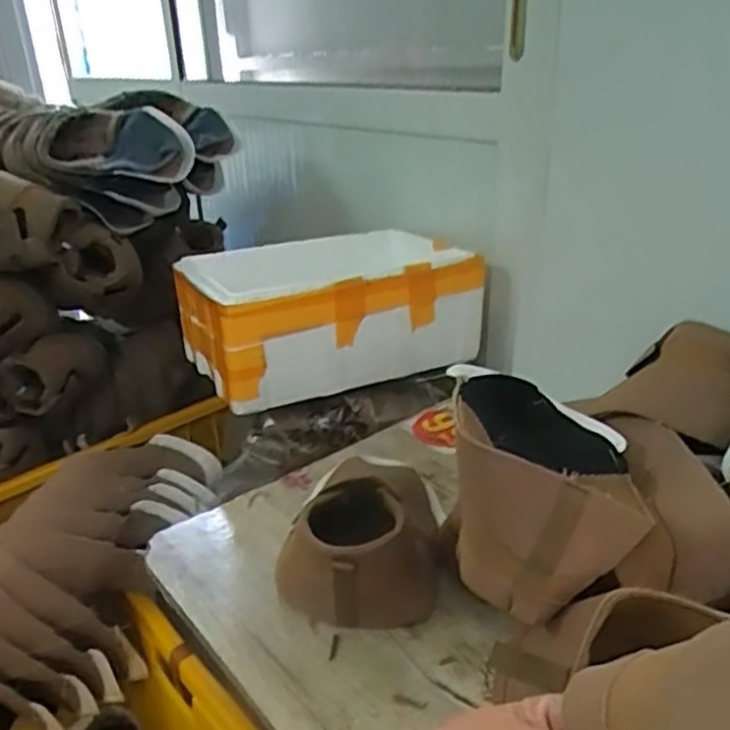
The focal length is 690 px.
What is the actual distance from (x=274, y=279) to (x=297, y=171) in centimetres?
63.0

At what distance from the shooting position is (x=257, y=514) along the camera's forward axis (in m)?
0.82

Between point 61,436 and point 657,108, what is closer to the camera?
point 657,108

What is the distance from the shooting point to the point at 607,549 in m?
0.51

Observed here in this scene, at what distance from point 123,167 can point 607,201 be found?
0.75 metres

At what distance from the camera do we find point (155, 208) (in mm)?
1190

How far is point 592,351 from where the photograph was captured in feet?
3.37

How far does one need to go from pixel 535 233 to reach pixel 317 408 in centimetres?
42.2

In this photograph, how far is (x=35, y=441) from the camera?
1315 mm

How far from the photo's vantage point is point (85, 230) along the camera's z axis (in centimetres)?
112.8

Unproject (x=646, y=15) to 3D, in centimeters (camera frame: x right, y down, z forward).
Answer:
(33.0, -40.9, 84.4)

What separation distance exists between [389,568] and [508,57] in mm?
748

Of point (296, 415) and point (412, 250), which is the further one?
point (412, 250)

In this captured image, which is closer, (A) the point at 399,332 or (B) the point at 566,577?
(B) the point at 566,577

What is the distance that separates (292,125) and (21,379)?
867 millimetres

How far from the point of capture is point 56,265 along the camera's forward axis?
1121 millimetres

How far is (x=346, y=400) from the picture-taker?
3.418 feet

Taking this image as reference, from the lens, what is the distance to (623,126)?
3.036 feet

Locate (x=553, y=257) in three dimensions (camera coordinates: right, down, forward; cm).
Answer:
(27.6, -15.7, 103.6)

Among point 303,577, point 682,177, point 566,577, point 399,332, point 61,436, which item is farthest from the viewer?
point 61,436

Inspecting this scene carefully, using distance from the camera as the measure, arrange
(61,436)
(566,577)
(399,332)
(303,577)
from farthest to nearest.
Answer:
(61,436), (399,332), (303,577), (566,577)

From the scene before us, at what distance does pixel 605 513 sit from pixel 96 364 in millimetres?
1034

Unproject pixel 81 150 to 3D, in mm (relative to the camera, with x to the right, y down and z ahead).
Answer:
(-498, -376, 1223)
